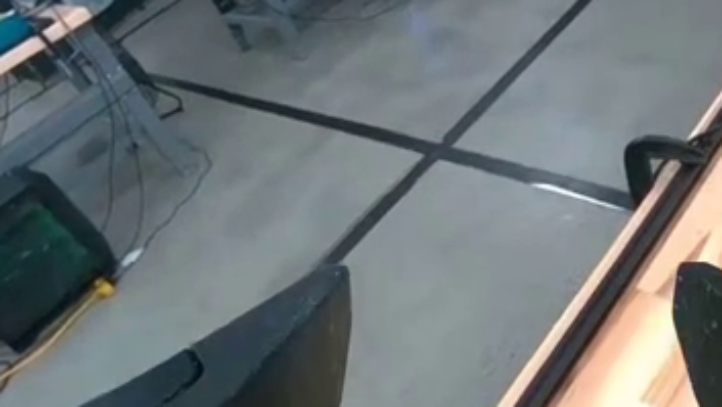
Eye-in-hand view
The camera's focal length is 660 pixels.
pixel <340, 213> observed depth - 2.54 m
est. distance pixel <532, 152> to pixel <17, 283> - 1.97 m
depth of pixel <561, 39> - 2.80 m
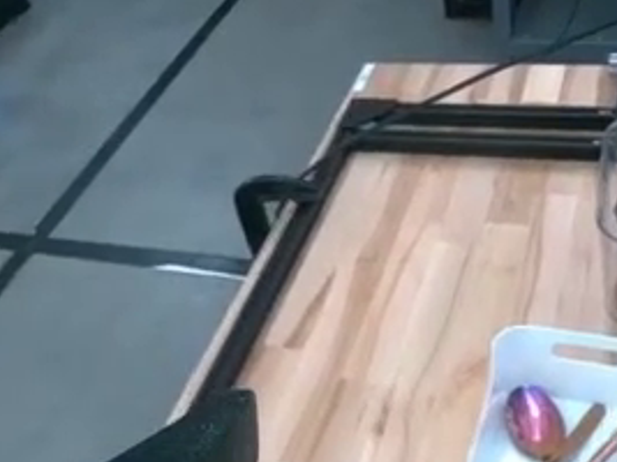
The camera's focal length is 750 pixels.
pixel <116, 26> observed depth - 3.52 m
est. distance pixel <116, 26> to pixel <181, 128> - 1.03 m
depth of pixel <135, 77> - 3.12 m
